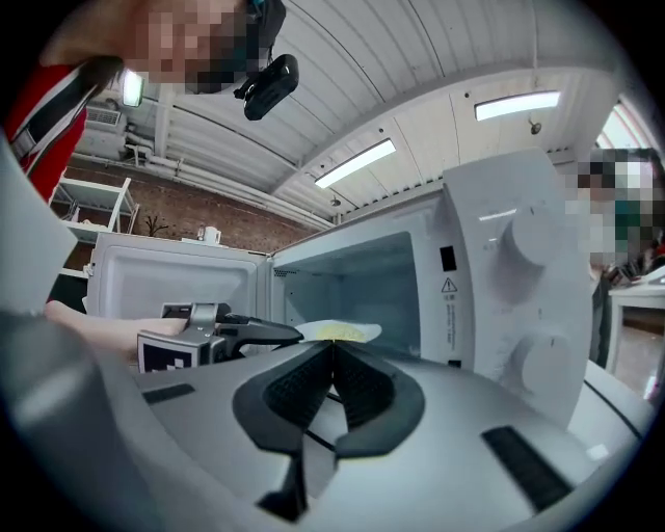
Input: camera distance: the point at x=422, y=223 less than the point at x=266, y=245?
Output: yep
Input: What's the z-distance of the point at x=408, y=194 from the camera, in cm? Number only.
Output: 246
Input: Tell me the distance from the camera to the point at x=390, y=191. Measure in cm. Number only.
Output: 256
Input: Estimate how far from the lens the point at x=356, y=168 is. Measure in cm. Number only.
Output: 161
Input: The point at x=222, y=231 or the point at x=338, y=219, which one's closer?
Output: point at x=222, y=231
